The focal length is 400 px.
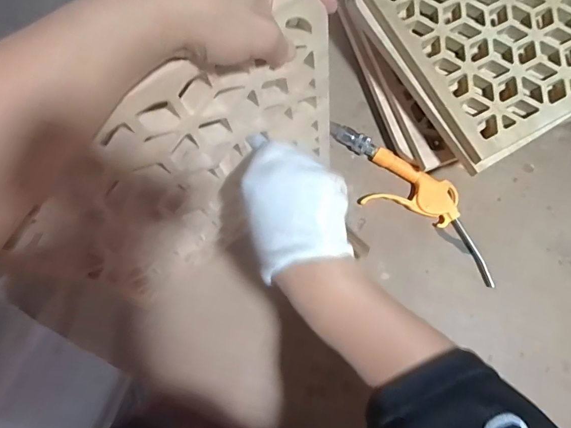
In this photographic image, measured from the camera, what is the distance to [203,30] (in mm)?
202

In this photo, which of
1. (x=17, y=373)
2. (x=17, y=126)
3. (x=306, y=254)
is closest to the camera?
(x=17, y=126)

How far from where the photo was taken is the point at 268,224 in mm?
298

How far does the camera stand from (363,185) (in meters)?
0.54

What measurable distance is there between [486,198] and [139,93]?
471mm

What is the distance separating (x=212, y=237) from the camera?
46.9 cm

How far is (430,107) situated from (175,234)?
31.4 cm

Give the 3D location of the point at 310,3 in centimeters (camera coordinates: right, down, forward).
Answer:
(1.8, -14.5, 26.0)

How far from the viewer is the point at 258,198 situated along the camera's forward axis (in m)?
0.30

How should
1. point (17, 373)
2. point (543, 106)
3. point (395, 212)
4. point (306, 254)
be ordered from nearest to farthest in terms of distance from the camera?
point (306, 254) < point (543, 106) < point (395, 212) < point (17, 373)

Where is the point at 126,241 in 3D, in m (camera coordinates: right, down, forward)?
(-0.135, 0.022, 0.360)

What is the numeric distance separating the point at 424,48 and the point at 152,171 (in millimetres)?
354

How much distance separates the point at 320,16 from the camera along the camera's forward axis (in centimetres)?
27.3

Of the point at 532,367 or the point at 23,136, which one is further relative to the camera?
the point at 532,367

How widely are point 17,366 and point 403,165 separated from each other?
153.0cm

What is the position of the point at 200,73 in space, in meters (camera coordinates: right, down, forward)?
(-0.053, -0.089, 0.249)

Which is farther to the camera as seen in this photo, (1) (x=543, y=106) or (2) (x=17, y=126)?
(1) (x=543, y=106)

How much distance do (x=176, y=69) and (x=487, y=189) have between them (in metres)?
0.46

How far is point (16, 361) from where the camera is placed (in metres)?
1.47

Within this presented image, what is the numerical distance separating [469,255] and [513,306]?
0.09m

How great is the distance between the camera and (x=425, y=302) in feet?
1.67

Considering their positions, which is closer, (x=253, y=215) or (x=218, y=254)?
(x=253, y=215)

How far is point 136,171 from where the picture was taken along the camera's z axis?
0.977 feet
